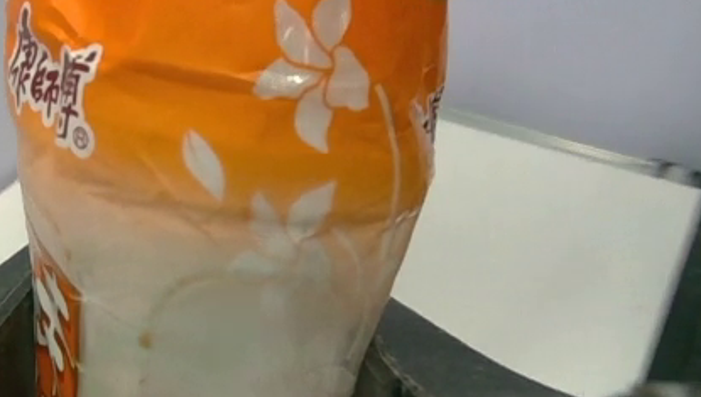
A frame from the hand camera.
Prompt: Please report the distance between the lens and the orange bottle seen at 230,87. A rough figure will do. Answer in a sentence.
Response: The camera is 7 cm from the orange bottle seen at 230,87.

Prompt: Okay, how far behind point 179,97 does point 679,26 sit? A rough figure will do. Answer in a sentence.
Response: I'd say 76 cm.

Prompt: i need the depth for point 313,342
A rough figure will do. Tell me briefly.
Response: 8 cm, roughly.

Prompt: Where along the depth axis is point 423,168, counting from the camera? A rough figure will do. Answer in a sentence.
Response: Point 423,168 sits about 8 cm away.

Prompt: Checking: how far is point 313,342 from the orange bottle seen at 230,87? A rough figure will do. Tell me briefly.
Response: ~3 cm

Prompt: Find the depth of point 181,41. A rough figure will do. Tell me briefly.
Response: Looks like 7 cm.

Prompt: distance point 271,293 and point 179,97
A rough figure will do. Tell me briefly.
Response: About 2 cm apart.

